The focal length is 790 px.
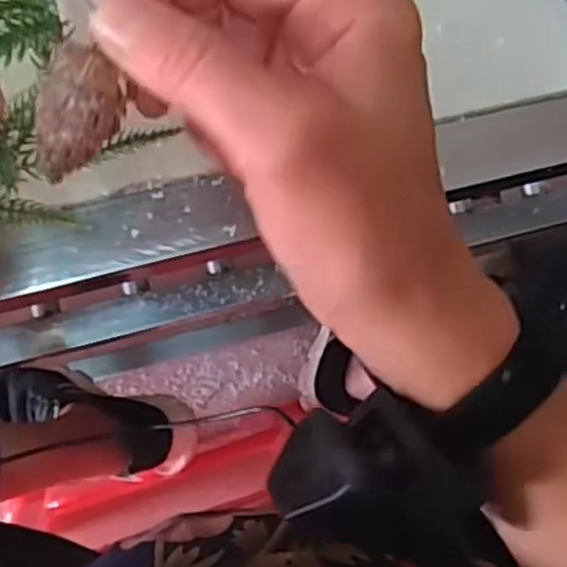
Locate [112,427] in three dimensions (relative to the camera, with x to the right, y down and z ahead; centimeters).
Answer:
(-16.3, 14.0, 74.3)

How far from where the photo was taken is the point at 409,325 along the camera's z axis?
8.09 inches

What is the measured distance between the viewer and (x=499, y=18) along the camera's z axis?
0.347 meters

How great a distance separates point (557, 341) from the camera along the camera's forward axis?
542mm

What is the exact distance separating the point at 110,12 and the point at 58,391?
27.30 inches

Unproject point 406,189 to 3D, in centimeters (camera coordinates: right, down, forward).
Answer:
(2.9, -2.2, 19.0)

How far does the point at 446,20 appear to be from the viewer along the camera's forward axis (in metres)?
0.345

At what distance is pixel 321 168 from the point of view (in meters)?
0.181

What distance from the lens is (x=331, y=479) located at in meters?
0.213

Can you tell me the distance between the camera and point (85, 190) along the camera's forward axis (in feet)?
1.030

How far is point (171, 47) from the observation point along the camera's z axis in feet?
0.622

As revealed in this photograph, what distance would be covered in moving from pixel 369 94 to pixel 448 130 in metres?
0.158

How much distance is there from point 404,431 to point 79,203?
166 millimetres

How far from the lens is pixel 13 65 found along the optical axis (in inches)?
8.94

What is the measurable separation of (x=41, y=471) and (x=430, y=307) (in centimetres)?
57.2

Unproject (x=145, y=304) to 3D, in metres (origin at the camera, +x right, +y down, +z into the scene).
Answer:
(-0.092, 0.015, 0.527)
